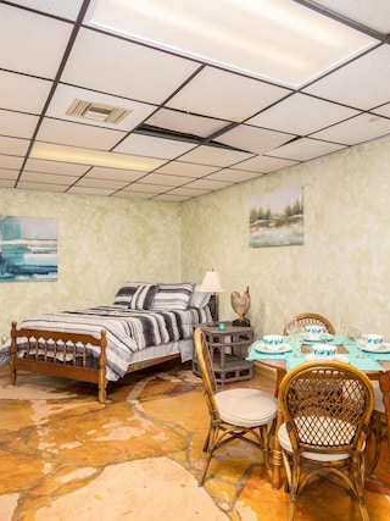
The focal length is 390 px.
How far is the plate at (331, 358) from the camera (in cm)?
228.1
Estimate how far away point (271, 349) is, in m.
2.525
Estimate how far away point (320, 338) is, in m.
2.830
